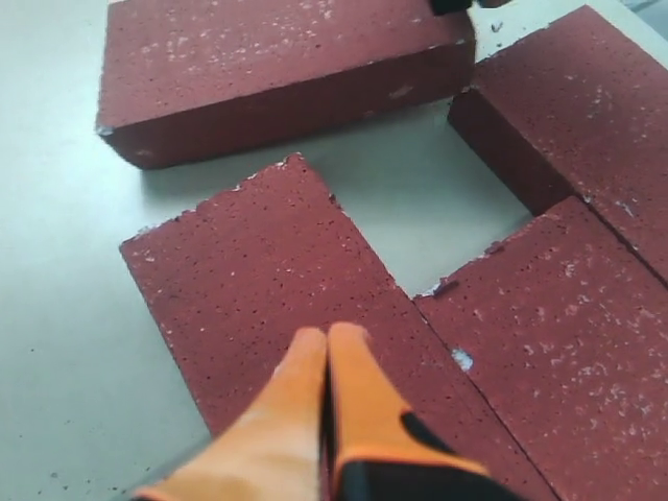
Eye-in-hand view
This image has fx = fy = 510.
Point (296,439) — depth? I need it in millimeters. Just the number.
72
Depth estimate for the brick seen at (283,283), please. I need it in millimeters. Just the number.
279
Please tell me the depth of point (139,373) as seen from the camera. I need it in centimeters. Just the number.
30.7
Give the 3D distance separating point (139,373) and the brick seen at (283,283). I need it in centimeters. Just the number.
10.8
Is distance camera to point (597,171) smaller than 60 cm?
yep
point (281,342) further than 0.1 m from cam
yep
